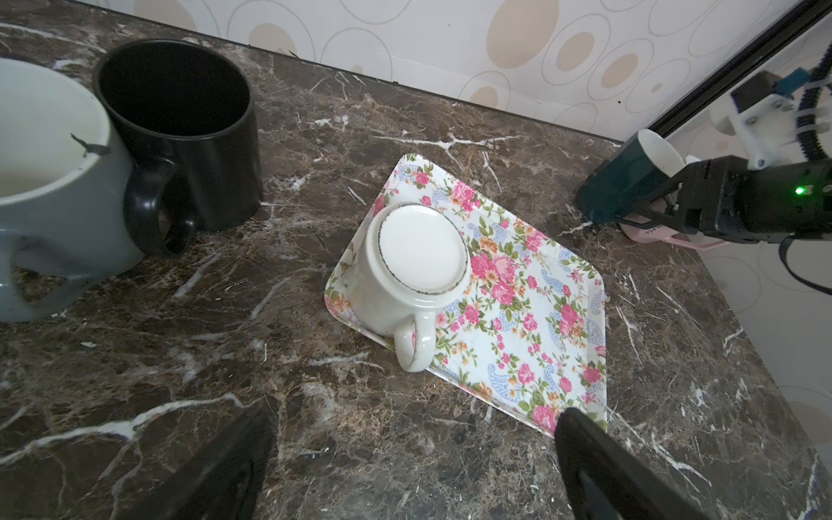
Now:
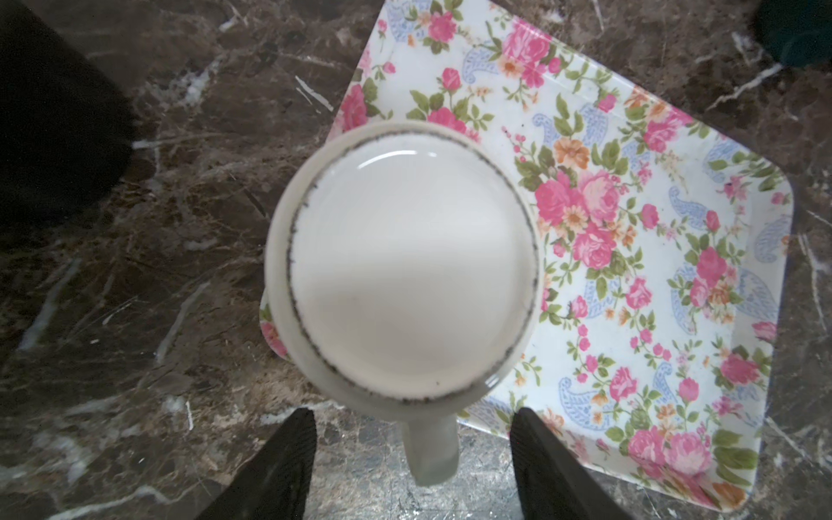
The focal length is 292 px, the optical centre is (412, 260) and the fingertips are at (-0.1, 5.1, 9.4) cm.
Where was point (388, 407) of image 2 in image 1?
[411, 294]
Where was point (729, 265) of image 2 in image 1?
[579, 315]
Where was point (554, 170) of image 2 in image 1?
[479, 251]
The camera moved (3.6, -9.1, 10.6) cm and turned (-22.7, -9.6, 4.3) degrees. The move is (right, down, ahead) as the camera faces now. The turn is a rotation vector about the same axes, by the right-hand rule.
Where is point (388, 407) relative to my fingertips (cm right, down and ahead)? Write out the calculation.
Match in image 1: (411, 294)
Lens distortion: small
With the camera's turn undone = (411, 294) rotated by (22.7, 9.6, -4.3) degrees = (460, 173)
Disparity in y = 173 - 407 = -234 px
Pixels from centre = 173 - 260 = -87 px
Depth = (focal length × move down - pixels from centre × move ahead) / disparity = (292 × (-9.1) - (-87) × 10.6) / (-234) = (-2657.2 - (-922.2)) / (-234) = -1735 / (-234) = 7.4 cm
Right of the camera ≈ -0.6 cm
Down from the camera ≈ 3.5 cm
From the fingertips = (right, down, depth) - fingertips = (-0.6, 3.5, 7.4) - (-0.1, 5.1, 9.4) = (-0.5, -1.6, -2.0) cm
Between the fingers? no
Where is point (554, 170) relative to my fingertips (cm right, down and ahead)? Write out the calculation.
Match in image 1: (479, 251)
Lens distortion: small, but non-square pixels can throw off triangulation
Estimated depth ≈ 18.3 cm
Right of the camera ≈ 8.9 cm
Down from the camera ≈ -5.3 cm
From the fingertips = (right, down, depth) - fingertips = (8.9, -5.3, 18.3) - (-0.1, 5.1, 9.4) = (9.0, -10.4, 8.9) cm
Between the fingers? no
